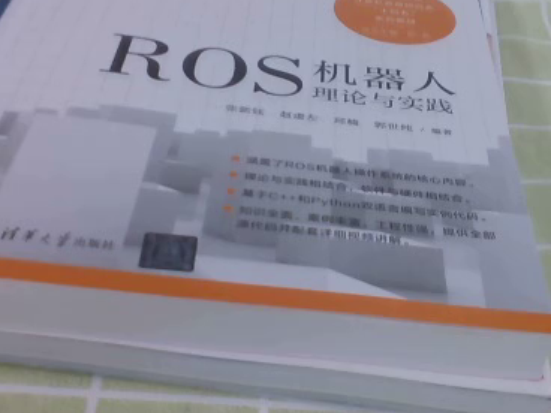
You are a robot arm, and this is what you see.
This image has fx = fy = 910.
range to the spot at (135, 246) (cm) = 27.2
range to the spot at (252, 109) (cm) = 32.9
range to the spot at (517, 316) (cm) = 25.3
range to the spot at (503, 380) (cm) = 25.9
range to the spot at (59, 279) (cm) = 26.3
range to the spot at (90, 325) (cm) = 26.8
